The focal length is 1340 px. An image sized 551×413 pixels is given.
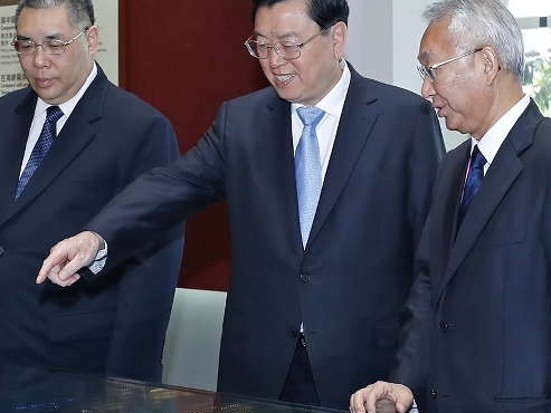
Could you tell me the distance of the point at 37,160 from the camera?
343cm

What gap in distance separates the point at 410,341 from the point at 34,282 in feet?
3.74

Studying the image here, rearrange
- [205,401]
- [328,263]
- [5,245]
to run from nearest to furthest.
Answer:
[205,401] < [328,263] < [5,245]

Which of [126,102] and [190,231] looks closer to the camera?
[126,102]

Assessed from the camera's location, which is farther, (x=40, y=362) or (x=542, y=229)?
(x=40, y=362)

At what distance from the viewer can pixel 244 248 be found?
299 cm

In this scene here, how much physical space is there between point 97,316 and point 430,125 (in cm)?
98

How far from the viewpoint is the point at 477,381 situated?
240 centimetres

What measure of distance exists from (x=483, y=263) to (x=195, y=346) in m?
2.88

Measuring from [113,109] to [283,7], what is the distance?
0.73m

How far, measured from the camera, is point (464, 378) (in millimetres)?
2417

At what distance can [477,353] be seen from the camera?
241cm

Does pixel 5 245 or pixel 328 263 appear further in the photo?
pixel 5 245

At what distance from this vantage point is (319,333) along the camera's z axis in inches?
112

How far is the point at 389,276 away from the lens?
2887 millimetres

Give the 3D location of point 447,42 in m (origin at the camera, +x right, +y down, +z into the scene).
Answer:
(0.32, -0.30, 2.50)

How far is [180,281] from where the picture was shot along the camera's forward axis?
5.04 m

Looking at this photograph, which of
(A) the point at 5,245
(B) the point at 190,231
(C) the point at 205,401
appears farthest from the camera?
(B) the point at 190,231

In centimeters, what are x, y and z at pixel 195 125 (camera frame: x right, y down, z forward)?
(-30, -30, 495)

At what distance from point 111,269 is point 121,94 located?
0.48 meters

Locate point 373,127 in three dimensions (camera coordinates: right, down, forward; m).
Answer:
(0.21, -0.17, 2.93)

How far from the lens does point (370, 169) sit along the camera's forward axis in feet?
9.50
